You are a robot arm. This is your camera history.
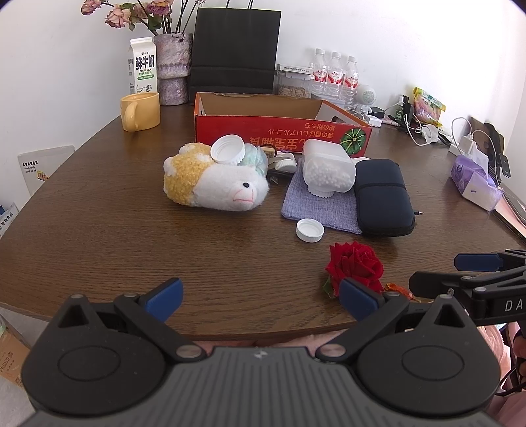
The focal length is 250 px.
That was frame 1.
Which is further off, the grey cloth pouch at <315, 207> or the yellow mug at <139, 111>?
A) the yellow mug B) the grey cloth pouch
A) the yellow mug
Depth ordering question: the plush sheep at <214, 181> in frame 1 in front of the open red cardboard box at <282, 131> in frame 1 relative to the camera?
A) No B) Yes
B) Yes
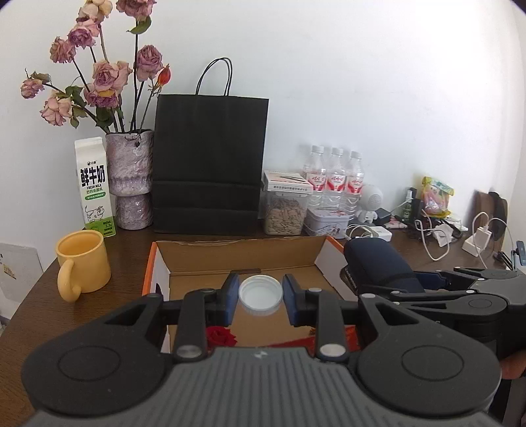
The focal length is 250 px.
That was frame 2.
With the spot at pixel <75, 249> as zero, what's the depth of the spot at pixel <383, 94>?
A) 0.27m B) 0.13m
A) 0.27m
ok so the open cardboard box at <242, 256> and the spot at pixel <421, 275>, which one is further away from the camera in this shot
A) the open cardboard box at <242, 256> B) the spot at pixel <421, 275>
A) the open cardboard box at <242, 256>
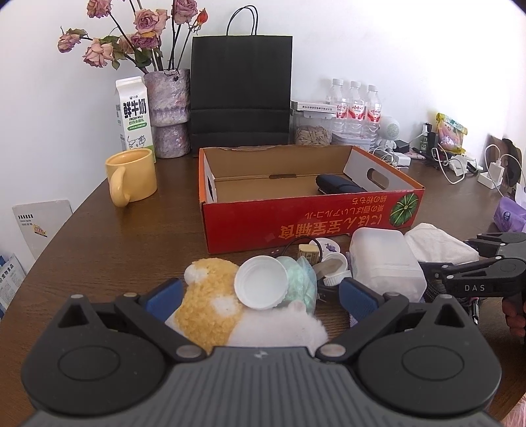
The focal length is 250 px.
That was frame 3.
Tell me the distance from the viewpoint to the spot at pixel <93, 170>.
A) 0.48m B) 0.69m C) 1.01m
B) 0.69m
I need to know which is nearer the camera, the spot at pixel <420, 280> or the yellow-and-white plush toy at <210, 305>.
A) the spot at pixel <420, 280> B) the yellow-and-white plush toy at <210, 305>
B) the yellow-and-white plush toy at <210, 305>
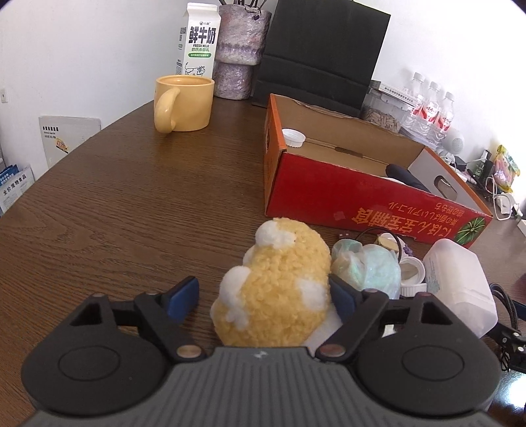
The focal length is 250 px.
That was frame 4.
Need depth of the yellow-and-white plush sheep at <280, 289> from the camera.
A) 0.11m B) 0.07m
A) 0.11m
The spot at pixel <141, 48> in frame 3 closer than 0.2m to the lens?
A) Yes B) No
B) No
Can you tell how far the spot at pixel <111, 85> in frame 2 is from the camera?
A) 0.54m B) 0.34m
B) 0.34m
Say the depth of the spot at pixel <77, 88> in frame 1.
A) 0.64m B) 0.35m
A) 0.64m
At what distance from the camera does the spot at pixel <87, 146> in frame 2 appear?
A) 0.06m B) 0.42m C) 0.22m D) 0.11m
B) 0.42m
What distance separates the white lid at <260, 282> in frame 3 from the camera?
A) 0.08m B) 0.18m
B) 0.18m
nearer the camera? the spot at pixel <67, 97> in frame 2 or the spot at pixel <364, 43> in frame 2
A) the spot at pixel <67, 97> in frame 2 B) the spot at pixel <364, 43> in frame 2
A) the spot at pixel <67, 97> in frame 2
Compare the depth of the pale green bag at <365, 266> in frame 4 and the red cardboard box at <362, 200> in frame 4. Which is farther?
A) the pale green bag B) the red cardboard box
B) the red cardboard box
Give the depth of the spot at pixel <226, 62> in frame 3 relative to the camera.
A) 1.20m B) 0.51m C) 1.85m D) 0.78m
B) 0.51m
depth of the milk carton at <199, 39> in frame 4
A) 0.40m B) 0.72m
A) 0.40m
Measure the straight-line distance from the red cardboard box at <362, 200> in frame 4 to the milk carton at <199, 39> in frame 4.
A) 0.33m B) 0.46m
B) 0.46m
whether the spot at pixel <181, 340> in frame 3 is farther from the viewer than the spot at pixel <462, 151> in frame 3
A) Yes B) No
B) No
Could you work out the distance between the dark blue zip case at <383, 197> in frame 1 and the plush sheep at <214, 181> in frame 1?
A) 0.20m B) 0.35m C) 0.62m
A) 0.20m
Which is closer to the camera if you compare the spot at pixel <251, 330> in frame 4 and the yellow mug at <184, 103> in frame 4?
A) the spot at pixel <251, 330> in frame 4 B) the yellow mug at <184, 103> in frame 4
A) the spot at pixel <251, 330> in frame 4
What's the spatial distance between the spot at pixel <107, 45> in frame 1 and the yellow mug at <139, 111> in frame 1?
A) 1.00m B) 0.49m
B) 0.49m
